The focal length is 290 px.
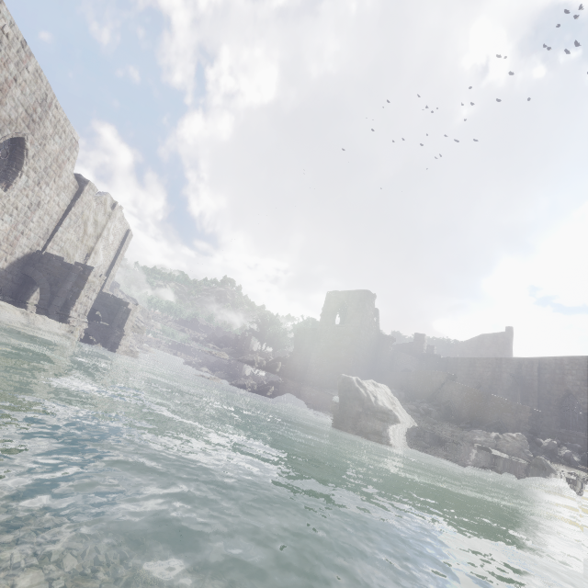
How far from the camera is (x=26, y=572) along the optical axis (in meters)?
2.23

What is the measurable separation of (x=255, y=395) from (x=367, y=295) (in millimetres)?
16167

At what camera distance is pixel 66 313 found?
1638cm

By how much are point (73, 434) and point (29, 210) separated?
16.5m

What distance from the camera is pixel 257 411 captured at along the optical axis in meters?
17.2

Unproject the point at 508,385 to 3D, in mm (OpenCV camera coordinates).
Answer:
(19964, 8507, 27359)

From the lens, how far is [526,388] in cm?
2564

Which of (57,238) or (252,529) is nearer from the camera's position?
(252,529)

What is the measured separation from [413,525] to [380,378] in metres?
26.0

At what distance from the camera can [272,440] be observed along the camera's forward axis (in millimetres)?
11023

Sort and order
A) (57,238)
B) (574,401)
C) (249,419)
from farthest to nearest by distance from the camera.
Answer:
(574,401) → (57,238) → (249,419)

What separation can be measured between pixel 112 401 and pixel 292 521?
4.31m

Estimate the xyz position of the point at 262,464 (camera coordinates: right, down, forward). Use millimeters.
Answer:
(-815, 4384, 7562)

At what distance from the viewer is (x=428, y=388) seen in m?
23.9

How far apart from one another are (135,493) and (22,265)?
1859 cm

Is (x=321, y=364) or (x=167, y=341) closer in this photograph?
(x=321, y=364)

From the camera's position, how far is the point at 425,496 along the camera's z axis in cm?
898

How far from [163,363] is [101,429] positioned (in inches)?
795

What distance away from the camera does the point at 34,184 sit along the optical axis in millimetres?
15328

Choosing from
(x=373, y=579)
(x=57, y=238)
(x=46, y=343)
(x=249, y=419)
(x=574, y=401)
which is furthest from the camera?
(x=574, y=401)

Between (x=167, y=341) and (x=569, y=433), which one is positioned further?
(x=167, y=341)

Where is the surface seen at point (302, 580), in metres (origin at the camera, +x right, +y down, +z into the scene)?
(0.10, 3.36, 3.45)

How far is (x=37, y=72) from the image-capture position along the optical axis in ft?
43.7
